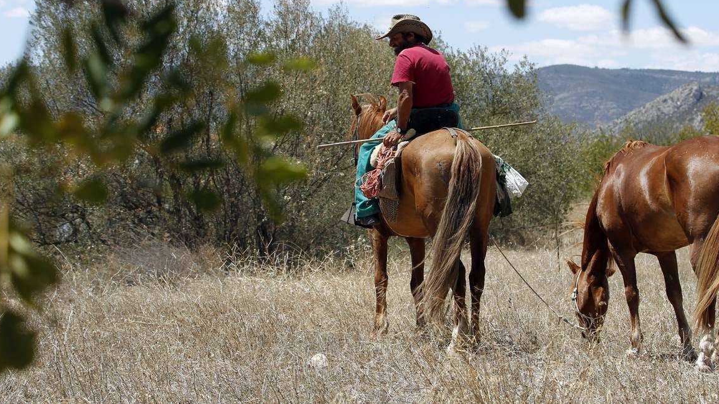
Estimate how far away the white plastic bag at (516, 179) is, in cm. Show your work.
Edge pixels: (509, 164), (509, 194)
True size ≈ 22.6 cm
Size in the image = 194 - 164 = 30 px
Focal length ≈ 1630 px
Distance from the camera = focal length × true size / size in the image = 1630 × 22.6 / 30 = 1227.9 cm
